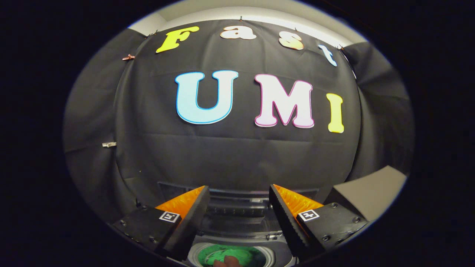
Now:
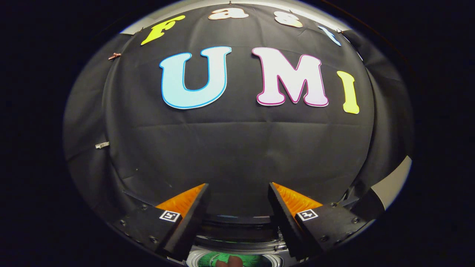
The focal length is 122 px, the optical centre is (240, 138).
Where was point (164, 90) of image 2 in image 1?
[178, 105]
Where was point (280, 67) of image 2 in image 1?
[276, 94]
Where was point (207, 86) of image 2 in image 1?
[216, 107]
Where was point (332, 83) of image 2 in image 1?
[320, 106]
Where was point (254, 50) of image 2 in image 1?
[256, 77]
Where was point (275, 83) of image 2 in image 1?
[270, 108]
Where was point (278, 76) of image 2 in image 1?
[273, 102]
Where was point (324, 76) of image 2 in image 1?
[313, 101]
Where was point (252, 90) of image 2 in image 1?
[252, 112]
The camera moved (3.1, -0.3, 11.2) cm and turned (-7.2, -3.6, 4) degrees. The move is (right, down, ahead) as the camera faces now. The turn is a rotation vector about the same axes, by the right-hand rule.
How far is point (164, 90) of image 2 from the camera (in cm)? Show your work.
Match in image 1: (178, 105)
Lens distortion: too large to triangulate
Depth ≈ 39.0 cm
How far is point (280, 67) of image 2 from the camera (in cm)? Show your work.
Match in image 1: (276, 94)
Lens distortion: too large to triangulate
Depth ≈ 40.1 cm
